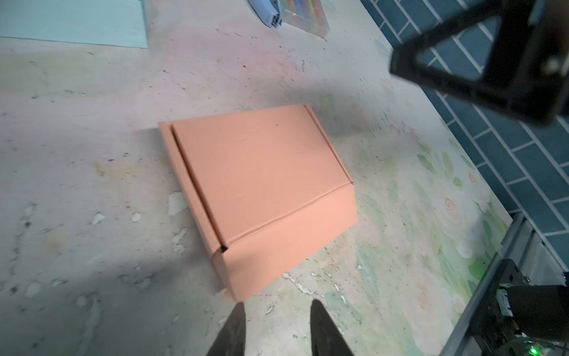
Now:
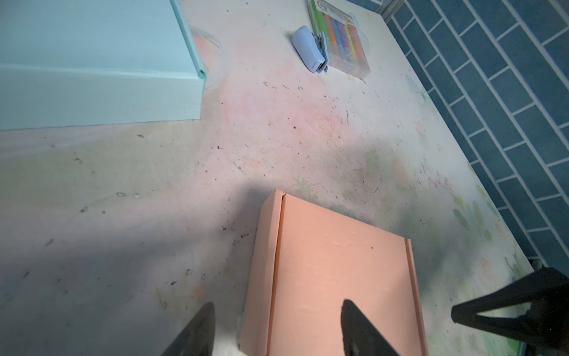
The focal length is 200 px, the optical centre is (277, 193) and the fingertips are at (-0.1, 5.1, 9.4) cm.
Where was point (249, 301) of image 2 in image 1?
[182, 185]
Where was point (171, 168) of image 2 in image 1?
[117, 80]
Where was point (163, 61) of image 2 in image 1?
out of view
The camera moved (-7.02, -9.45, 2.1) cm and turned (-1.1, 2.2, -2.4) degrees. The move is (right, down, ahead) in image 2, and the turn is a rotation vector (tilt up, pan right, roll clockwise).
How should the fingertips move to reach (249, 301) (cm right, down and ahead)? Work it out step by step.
In image 1: (182, 185)
Lens distortion: small
With the camera's turn undone = (182, 185) rotated by (1.1, -2.2, 2.4) degrees = (173, 177)
Disparity in y = 177 − 301 = -124 px
Pixels from centre = 177 − 193 = -16 px
Depth = (focal length × move down − pixels from centre × move ahead) / disparity = (200 × (-9.45) − (-16) × 2.1) / (-124) = (-1890 − (-33.6)) / (-124) = -1856.4 / (-124) = 15.0 cm
Right of the camera ≈ -2.1 cm
Down from the camera ≈ 7.5 cm
From the fingertips = (right, down, depth) − fingertips = (-2.1, 7.5, 15.0) − (-0.1, 5.1, 9.4) = (-2.0, 2.4, 5.6) cm
Between the fingers? no
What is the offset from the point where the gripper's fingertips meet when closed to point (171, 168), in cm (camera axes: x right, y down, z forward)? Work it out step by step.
In image 1: (117, 80)
Lens distortion: small
With the camera's turn undone = (117, 80) rotated by (1.1, -2.2, 2.4) degrees = (107, 64)
Disparity in y = 64 − 168 = -104 px
Pixels from centre = 64 − 193 = -129 px
Depth = (focal length × move down − pixels from centre × move ahead) / disparity = (200 × (-9.45) − (-129) × 2.1) / (-104) = (-1890 − (-270.9)) / (-104) = -1619.1 / (-104) = 15.6 cm
Right of the camera = (x − centre x) × depth / focal length = (171 − 277) × 15.6 / 200 = -8.3 cm
Down from the camera = (y − centre y) × depth / focal length = (168 − 193) × 15.6 / 200 = -1.9 cm
From the fingertips = (right, down, depth) − fingertips = (-8.3, -1.9, 15.6) − (-0.1, 5.1, 9.4) = (-8.2, -7.0, 6.2) cm
Between the fingers? no
